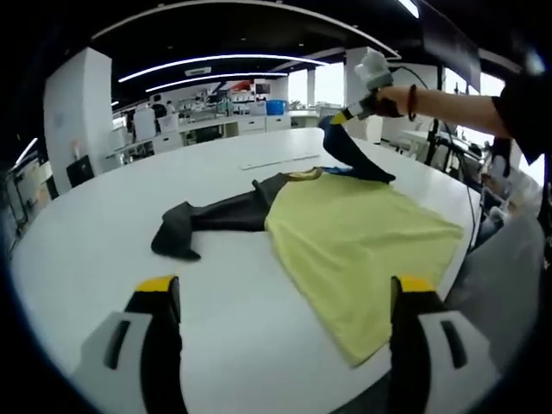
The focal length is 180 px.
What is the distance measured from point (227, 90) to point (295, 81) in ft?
9.181

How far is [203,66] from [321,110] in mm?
4881

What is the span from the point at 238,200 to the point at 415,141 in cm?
249.0

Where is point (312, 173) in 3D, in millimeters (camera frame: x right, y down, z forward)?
(83, -82, 503)

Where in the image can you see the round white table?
[103,233]

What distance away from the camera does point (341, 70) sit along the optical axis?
4592 mm

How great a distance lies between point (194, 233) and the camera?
299 millimetres

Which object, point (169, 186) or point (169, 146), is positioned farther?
point (169, 146)

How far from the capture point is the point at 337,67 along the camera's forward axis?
15.242 ft

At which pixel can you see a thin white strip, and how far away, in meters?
(276,161), 0.604 meters

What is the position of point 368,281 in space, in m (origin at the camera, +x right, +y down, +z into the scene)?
(0.113, 0.104, 0.205)

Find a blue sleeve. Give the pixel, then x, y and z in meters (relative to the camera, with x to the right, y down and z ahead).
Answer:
[349,155], at (0.171, -0.121, 0.434)

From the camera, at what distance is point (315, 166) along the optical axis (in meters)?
0.548

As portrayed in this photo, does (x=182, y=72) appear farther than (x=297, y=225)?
Yes

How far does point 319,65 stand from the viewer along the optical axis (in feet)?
16.956

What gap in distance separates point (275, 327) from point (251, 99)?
6.880 metres

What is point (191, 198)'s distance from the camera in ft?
1.335

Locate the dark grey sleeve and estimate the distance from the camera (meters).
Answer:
(211,220), 0.314 meters

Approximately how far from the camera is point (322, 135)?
1025mm

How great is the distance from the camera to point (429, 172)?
0.556 metres

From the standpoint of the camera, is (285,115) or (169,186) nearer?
(169,186)
